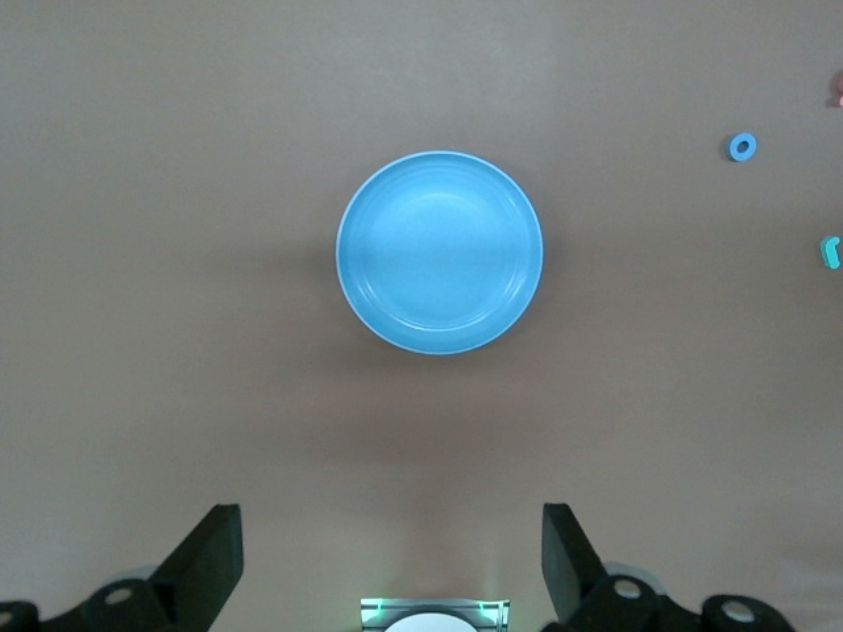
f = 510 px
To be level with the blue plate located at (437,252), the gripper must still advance 34.8 cm.
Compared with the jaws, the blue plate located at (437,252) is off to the right.
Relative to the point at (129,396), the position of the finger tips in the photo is lower.
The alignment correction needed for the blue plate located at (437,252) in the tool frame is 2.2 cm right and 10.0 cm up.
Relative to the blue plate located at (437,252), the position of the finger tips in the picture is lower.
